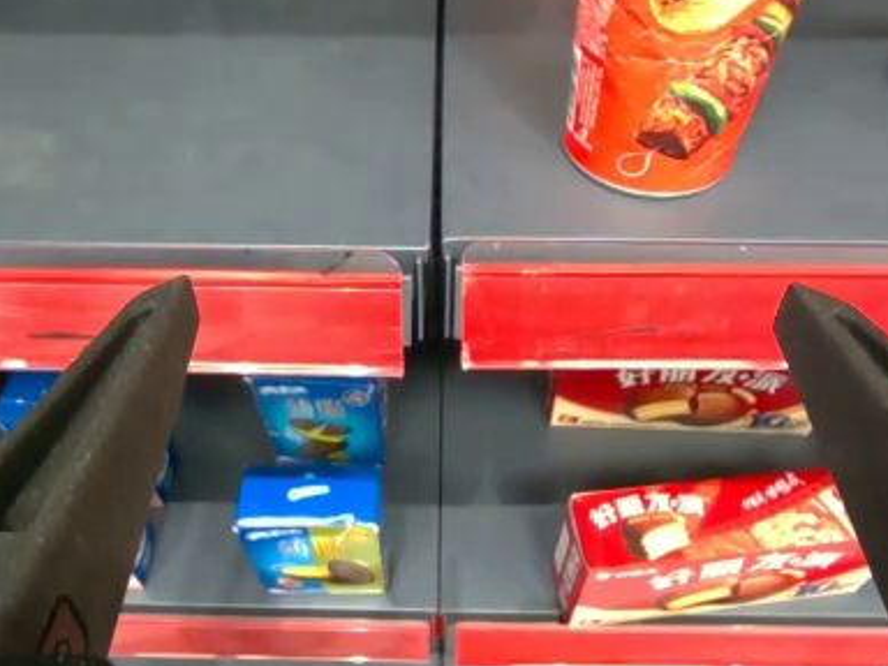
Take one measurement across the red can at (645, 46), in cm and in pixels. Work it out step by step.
True size ≈ 6.6 cm
Edges: (573, 40), (776, 57)
Size in the image = √((776 - 573)² + (57 - 40)²) = 204 px
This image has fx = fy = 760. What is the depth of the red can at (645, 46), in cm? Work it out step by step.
Depth = focal length · true size / size in the image = 760 · 6.6 / 204 = 24.6 cm
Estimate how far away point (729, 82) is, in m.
0.24
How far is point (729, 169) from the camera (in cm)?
28.6
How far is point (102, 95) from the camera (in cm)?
32.9
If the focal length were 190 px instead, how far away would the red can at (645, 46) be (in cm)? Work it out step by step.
Depth = focal length · true size / size in the image = 190 · 6.6 / 204 = 6.1 cm
